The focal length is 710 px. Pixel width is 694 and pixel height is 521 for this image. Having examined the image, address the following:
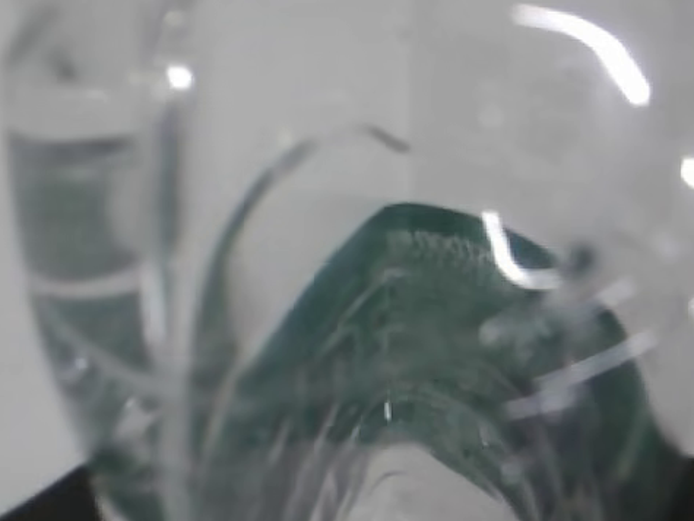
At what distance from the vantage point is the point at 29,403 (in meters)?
0.35

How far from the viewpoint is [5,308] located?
0.32m

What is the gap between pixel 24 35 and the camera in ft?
1.01

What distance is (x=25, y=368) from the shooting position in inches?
13.52
